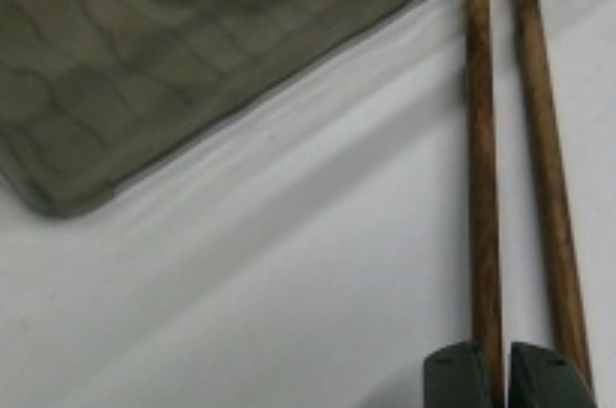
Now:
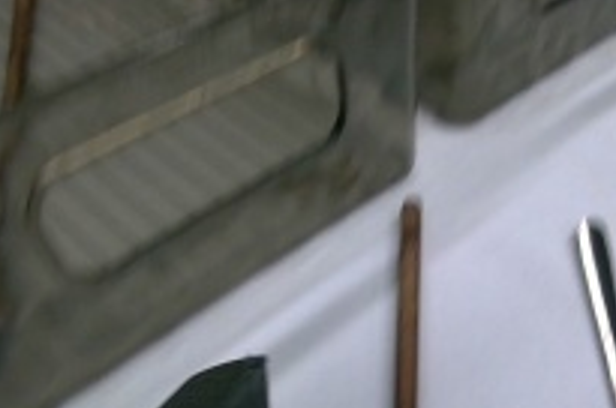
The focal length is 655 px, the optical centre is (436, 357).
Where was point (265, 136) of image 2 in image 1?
out of view
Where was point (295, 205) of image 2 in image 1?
out of view
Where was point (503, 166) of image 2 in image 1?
out of view
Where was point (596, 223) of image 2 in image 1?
out of view
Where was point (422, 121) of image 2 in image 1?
out of view
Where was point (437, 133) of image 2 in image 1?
out of view
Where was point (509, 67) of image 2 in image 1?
out of view
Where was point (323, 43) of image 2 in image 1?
out of view
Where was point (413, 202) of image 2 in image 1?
out of view
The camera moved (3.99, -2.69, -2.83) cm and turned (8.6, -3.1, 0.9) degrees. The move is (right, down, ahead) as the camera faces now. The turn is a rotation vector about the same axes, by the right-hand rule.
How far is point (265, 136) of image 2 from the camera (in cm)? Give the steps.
Match in image 1: out of view, so can't triangulate
Depth ≈ 23.2 cm
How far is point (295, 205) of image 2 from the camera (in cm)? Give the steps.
Match in image 1: out of view, so can't triangulate
Depth ≈ 18.9 cm
